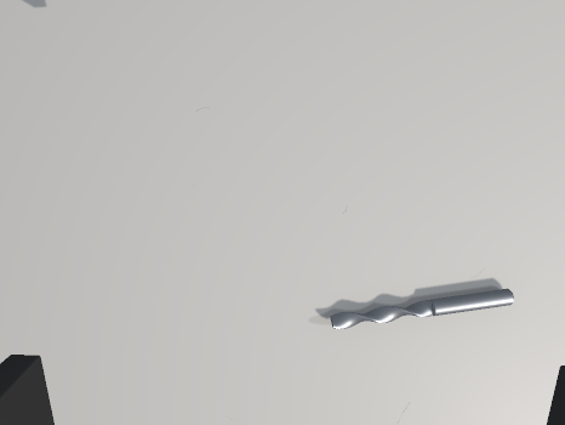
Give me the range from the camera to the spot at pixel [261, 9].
Its depth is about 10.1 inches.
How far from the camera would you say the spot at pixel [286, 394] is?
10.3 inches, roughly.
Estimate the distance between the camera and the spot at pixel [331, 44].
Approximately 10.2 inches.
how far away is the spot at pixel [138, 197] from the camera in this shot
Maybe 10.0 inches.
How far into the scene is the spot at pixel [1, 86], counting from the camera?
The spot at pixel [1, 86] sits about 9.8 inches away.
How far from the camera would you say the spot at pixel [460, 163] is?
Estimated at 10.5 inches.
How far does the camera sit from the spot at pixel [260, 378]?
I'd estimate 10.3 inches.
